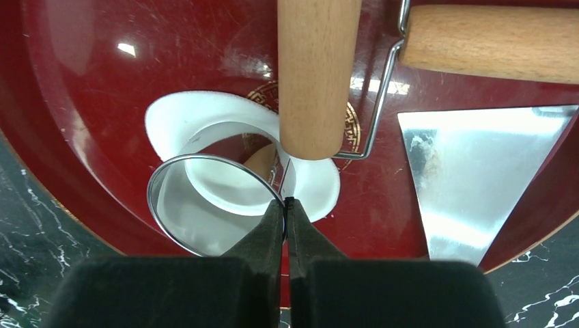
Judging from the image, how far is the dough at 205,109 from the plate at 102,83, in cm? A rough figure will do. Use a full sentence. The dough at 205,109 and the plate at 102,83 are 5cm apart.
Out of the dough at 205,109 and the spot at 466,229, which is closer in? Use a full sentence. Out of the dough at 205,109 and the spot at 466,229, closest to the camera is the dough at 205,109.
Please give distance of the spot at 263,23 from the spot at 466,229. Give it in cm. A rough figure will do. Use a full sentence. The spot at 466,229 lies at a distance from the spot at 263,23 of about 18cm.
